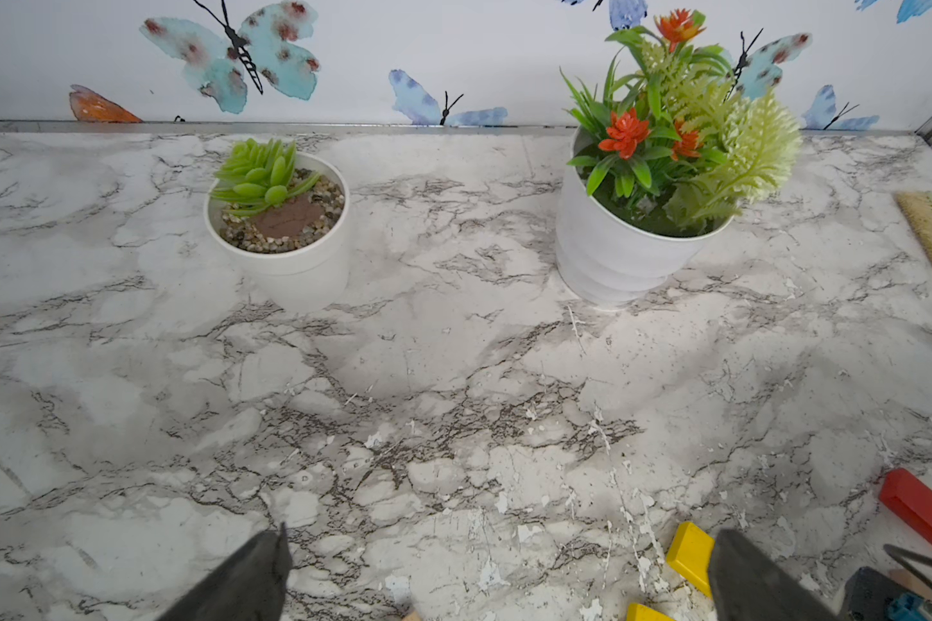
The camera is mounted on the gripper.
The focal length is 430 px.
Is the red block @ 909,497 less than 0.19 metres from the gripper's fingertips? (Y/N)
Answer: N
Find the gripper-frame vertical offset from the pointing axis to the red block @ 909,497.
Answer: down by 0.186 metres
